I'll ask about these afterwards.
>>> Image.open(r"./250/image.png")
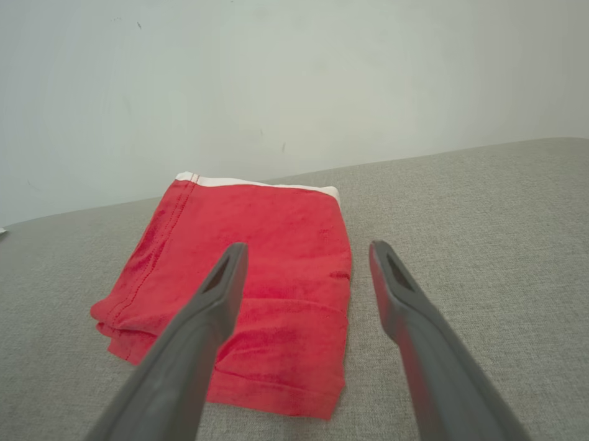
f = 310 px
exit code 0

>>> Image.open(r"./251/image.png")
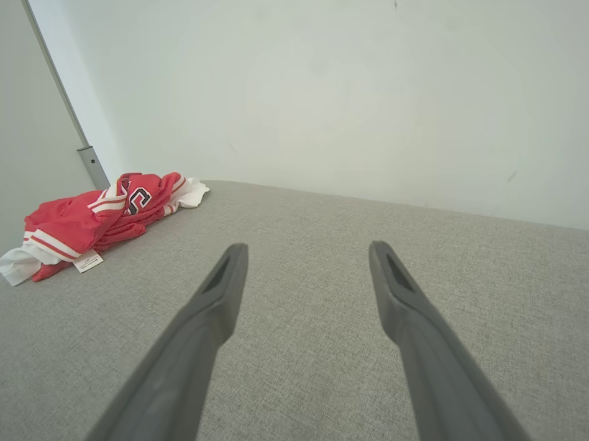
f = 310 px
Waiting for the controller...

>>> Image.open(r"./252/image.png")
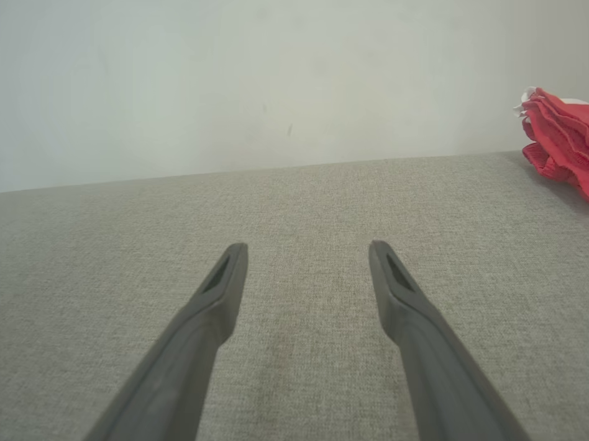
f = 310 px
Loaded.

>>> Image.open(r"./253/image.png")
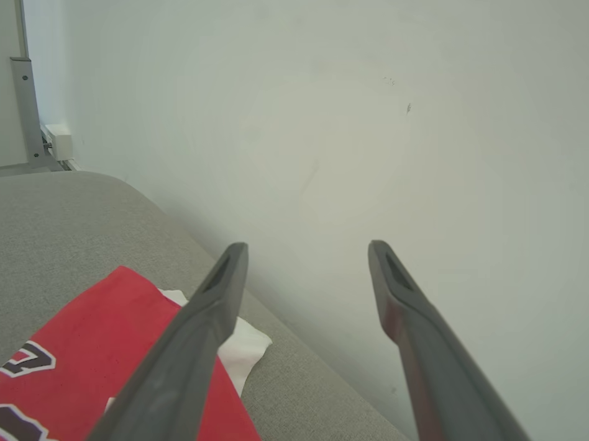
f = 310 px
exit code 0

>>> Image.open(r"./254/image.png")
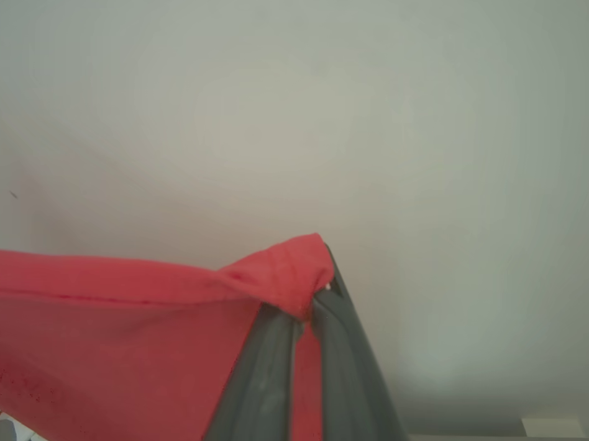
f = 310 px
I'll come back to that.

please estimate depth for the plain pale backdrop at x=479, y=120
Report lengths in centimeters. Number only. 19.7
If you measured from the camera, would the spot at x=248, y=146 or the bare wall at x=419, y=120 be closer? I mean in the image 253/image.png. bare wall at x=419, y=120
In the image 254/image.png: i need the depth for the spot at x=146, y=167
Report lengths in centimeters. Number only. 27.2
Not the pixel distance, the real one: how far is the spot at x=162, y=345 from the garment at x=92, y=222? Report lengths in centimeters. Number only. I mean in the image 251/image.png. 35.1
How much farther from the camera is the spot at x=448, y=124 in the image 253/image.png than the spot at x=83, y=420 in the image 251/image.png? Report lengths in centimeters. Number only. 10.4
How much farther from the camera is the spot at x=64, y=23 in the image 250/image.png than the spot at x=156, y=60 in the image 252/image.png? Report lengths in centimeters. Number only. 7.4
